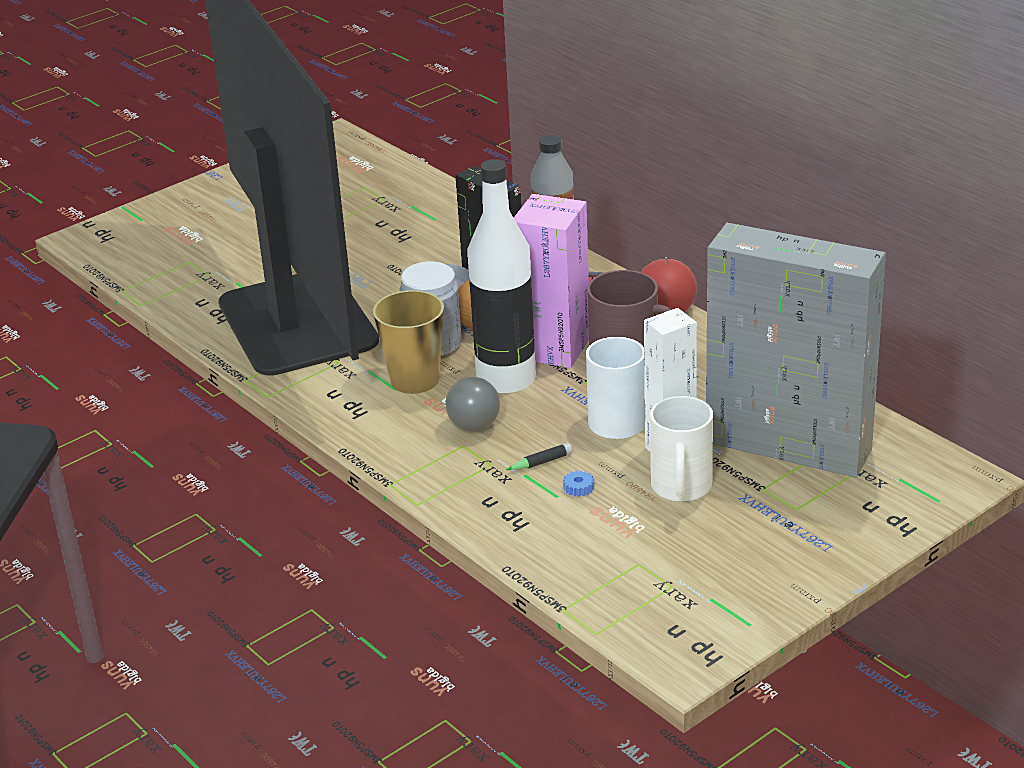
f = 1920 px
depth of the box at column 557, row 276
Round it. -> About 8 ft.
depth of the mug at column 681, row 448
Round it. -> About 7 ft.
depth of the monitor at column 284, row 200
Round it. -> About 8 ft.
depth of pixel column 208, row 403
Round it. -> About 13 ft.
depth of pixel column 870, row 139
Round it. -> About 9 ft.
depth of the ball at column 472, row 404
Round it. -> About 8 ft.
